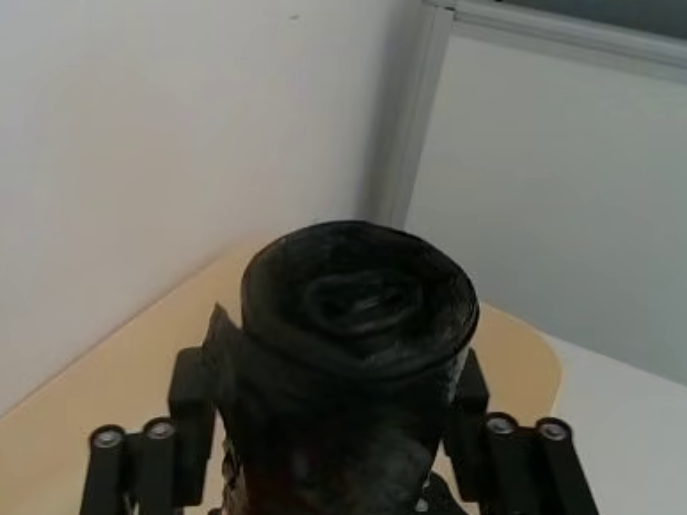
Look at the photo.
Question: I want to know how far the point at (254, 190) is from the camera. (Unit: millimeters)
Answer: ~539mm

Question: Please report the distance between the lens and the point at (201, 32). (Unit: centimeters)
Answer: ~42cm

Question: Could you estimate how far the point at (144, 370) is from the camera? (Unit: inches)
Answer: ~17in

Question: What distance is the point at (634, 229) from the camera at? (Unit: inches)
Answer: ~27in

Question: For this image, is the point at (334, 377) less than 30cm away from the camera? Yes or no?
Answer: Yes

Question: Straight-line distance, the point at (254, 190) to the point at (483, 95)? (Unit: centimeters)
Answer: ~28cm

